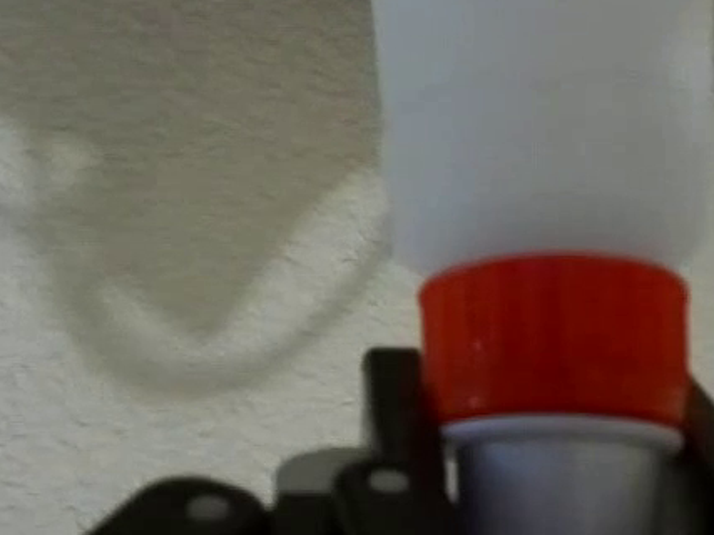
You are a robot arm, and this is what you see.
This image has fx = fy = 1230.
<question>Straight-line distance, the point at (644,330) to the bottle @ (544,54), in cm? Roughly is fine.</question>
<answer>I get 4 cm.</answer>
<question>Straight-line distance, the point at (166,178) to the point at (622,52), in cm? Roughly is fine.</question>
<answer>I get 31 cm.</answer>
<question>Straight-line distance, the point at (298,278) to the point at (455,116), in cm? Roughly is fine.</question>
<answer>I get 32 cm.</answer>
